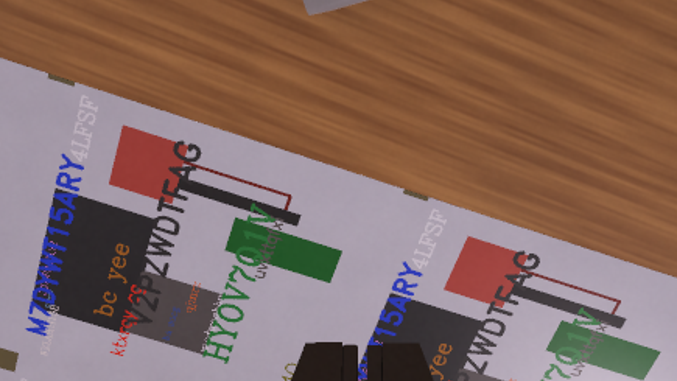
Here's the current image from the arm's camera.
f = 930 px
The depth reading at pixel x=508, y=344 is 11.6 inches.
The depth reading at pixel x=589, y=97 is 10.2 inches.
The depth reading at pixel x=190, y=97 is 10.4 inches.
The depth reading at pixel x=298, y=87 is 10.3 inches.
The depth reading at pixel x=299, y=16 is 10.0 inches.
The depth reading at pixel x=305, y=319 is 11.6 inches.
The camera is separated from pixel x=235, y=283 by 11.4 inches.
